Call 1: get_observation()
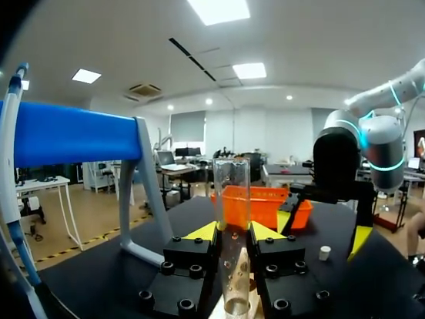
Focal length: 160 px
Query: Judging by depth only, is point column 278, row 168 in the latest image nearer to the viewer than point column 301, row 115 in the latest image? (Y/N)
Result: Y
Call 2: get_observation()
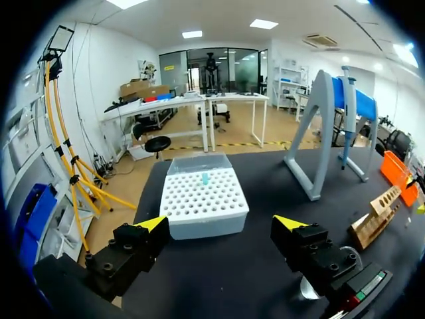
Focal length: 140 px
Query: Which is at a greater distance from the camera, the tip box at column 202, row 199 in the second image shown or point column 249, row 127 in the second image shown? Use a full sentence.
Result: Of the pair the tip box at column 202, row 199 in the second image shown and point column 249, row 127 in the second image shown, the one farther out is point column 249, row 127 in the second image shown.
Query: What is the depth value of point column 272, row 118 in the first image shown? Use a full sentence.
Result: Point column 272, row 118 in the first image shown sits 16.0 ft from the camera.
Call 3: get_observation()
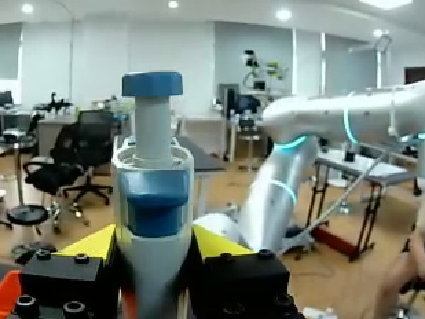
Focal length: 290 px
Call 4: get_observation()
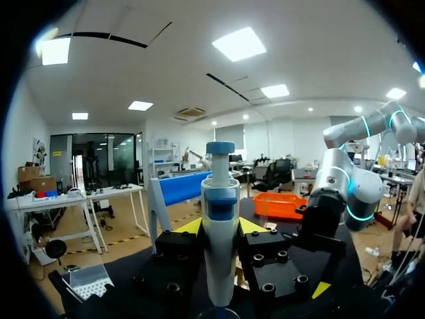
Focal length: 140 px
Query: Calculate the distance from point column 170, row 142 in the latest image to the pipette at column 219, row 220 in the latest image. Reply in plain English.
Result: Straight-line distance, point column 170, row 142 in the latest image to the pipette at column 219, row 220 in the latest image: 17.6 ft.
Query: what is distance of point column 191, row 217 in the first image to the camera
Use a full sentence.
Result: The distance from the camera to point column 191, row 217 in the first image is 1.7 ft.
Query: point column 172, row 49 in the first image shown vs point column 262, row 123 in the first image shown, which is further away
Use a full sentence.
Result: Of point column 172, row 49 in the first image shown and point column 262, row 123 in the first image shown, the one with the larger depth is point column 262, row 123 in the first image shown.
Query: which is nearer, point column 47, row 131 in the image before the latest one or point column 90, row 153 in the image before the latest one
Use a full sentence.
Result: Weighing point column 47, row 131 in the image before the latest one against point column 90, row 153 in the image before the latest one for camera distance, the nearer is point column 90, row 153 in the image before the latest one.
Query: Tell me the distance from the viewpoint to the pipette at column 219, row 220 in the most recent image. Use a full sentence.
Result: Looking through the camera, the pipette at column 219, row 220 in the most recent image is about 0.3 ft away.
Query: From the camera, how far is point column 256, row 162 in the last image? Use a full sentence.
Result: The scene depth at point column 256, row 162 in the last image is 9.5 ft.
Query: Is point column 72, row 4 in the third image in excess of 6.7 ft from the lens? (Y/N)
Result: Y
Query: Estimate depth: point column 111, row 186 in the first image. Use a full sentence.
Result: Point column 111, row 186 in the first image has a depth from the camera of 12.5 ft.
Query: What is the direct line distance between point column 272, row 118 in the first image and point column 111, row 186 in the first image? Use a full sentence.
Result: The straight-line distance between point column 272, row 118 in the first image and point column 111, row 186 in the first image is 17.1 ft.
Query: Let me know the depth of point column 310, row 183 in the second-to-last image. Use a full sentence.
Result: The distance between the camera and point column 310, row 183 in the second-to-last image comes out to 13.4 ft.
